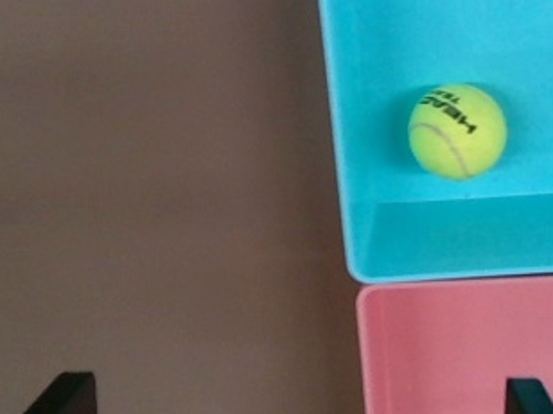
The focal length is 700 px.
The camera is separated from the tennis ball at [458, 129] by 450 millimetres.
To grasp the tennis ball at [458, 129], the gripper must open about 64 millimetres.
